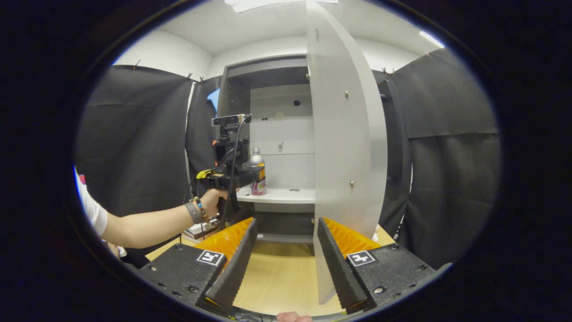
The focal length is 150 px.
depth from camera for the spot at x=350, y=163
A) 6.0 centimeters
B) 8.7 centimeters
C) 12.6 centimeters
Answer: C
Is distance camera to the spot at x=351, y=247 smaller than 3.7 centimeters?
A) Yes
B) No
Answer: B
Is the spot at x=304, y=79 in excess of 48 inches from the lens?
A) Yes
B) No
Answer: B
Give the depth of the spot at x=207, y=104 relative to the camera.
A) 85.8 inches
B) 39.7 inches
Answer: B
